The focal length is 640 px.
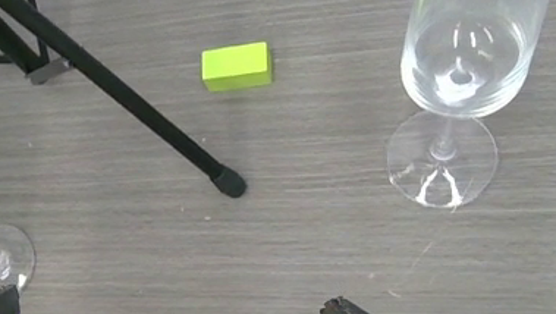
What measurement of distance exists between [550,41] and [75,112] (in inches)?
14.30

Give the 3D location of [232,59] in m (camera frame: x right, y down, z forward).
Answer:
(-0.036, -0.073, 0.494)

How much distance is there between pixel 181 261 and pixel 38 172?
15.2 centimetres

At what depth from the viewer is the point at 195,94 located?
51.6 cm

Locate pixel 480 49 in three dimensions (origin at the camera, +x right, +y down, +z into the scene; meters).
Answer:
(0.087, -0.046, 0.303)

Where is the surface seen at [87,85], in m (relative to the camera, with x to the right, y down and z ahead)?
(-0.164, -0.061, 0.536)

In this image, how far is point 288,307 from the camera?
444 millimetres

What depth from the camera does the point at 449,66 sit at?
0.33m

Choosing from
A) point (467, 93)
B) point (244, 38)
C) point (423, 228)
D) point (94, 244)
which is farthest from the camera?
point (244, 38)

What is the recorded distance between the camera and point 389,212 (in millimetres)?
459

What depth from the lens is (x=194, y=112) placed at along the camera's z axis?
1.678ft

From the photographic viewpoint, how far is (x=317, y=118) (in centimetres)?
49.3

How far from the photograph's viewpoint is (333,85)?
501 millimetres

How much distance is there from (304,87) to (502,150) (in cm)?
14.7

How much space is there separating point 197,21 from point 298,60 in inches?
3.77

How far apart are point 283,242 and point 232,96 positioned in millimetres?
127

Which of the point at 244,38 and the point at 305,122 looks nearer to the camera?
the point at 305,122

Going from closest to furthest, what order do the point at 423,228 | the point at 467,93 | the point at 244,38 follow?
the point at 467,93, the point at 423,228, the point at 244,38

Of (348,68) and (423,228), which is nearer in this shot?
(423,228)

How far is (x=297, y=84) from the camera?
1.660ft

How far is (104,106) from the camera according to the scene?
0.53 meters

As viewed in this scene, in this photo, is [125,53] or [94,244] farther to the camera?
[125,53]

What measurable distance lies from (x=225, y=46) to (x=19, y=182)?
206 millimetres
